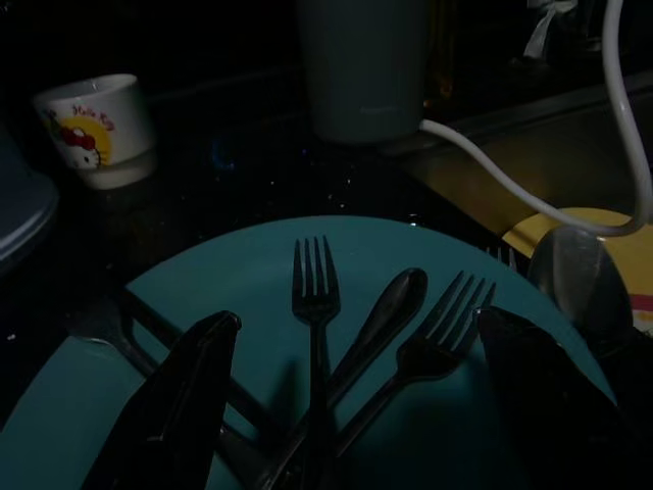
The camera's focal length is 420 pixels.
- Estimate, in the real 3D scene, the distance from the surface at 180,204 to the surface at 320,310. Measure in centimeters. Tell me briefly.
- That's roughly 18.2 cm.
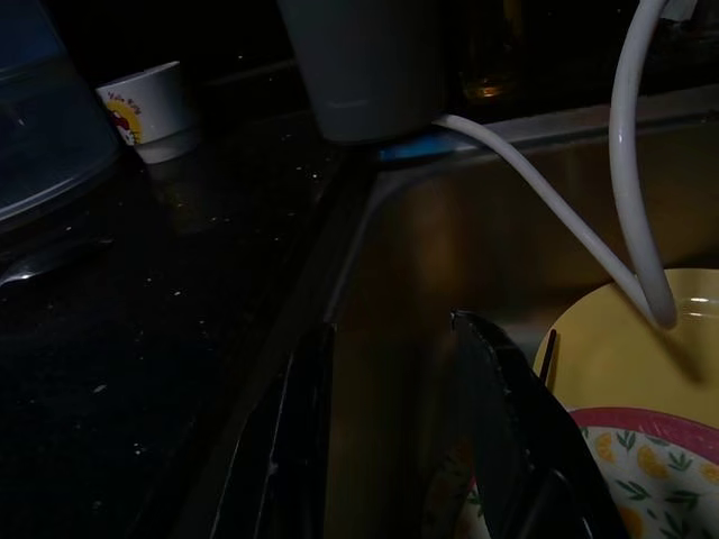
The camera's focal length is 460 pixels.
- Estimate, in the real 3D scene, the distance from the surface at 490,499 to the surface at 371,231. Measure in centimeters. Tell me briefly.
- That's roughly 26.0 cm.
